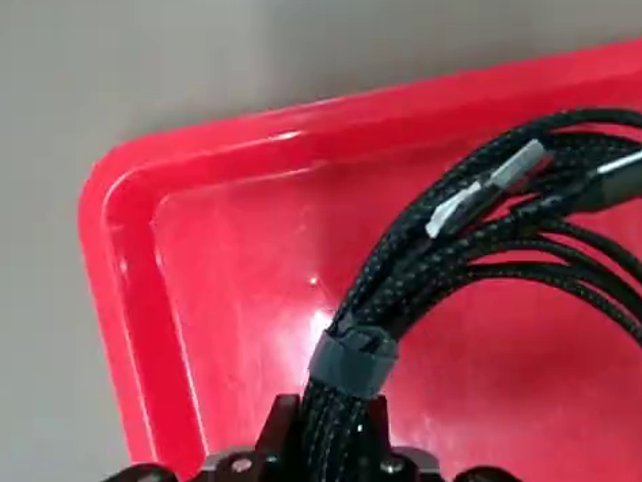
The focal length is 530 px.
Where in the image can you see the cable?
[536, 258]

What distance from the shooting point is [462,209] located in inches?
5.01

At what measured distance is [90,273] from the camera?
0.779ft

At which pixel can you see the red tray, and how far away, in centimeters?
[223,273], 26.1 centimeters

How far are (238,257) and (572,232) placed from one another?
0.166 metres

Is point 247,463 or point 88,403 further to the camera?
point 88,403

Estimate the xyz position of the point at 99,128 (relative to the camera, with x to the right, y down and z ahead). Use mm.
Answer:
(-107, -55, 265)

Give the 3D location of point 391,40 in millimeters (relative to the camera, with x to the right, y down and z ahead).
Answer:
(34, -96, 250)

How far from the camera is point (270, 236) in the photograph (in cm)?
25.8

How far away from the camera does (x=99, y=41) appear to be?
0.263 metres

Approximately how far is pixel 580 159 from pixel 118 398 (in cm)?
20.9

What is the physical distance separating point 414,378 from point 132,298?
5.43 inches

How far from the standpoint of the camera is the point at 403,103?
8.81 inches

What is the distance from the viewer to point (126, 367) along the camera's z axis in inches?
9.31

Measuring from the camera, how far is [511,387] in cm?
25.2

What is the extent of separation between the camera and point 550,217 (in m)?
0.123

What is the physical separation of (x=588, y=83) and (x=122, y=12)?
21.8 centimetres

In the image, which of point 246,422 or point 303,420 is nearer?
point 303,420

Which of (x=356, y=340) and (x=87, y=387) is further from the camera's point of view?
(x=87, y=387)
